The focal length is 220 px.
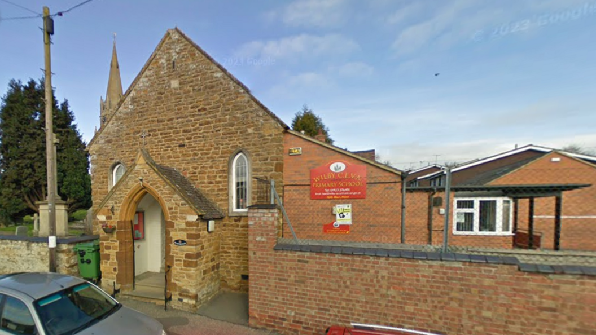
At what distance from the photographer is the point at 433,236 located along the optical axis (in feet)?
21.4

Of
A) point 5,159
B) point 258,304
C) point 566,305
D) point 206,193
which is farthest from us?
point 5,159

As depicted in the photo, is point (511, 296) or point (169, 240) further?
point (169, 240)

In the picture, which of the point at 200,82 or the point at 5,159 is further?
the point at 5,159

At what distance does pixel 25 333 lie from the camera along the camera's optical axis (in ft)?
9.15

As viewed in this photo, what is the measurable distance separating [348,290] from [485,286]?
2.14m

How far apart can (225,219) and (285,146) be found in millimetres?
2982

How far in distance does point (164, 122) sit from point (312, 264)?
711 cm

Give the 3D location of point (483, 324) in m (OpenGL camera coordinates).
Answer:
(2.94, -2.48, -3.40)

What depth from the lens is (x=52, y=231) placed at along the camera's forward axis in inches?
235

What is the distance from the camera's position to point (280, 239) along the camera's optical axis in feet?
16.0

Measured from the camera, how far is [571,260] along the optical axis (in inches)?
149

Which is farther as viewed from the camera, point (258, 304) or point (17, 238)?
point (17, 238)

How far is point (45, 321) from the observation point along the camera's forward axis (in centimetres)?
285

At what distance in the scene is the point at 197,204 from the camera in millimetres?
5895

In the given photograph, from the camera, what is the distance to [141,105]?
8.06 m

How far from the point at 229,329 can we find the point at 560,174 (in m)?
14.7

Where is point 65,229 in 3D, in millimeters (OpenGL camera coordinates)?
(-8441, -2246, -7824)

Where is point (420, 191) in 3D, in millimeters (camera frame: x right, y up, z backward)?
(3622, -708, -6352)

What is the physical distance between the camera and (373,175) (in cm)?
624

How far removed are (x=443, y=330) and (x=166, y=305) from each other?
20.2 feet

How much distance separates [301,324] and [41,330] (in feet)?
12.4

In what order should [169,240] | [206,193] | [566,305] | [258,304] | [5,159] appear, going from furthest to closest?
[5,159], [206,193], [169,240], [258,304], [566,305]
